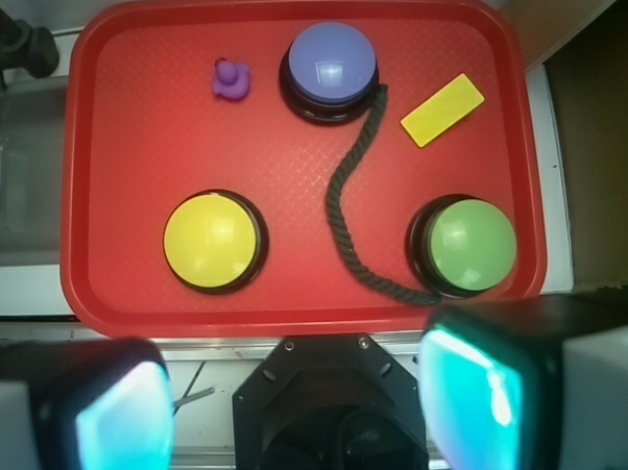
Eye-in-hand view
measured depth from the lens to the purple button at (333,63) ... 0.281 meters
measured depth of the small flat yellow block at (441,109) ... 0.301 meters
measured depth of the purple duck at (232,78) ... 0.291 meters
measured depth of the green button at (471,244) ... 0.263 meters
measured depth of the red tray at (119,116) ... 0.295 meters
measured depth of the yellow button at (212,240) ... 0.254 meters
